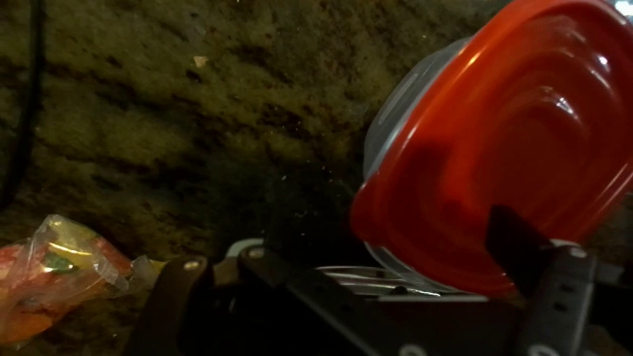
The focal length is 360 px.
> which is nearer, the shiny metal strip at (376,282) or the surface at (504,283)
the surface at (504,283)
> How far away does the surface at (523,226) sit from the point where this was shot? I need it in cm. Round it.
13 centimetres
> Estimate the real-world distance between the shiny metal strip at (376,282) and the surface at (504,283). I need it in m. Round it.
0.09 metres
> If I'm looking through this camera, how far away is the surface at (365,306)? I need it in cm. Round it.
9 centimetres
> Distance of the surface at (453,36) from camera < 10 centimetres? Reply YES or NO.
NO
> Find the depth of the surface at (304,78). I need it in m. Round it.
0.24 metres
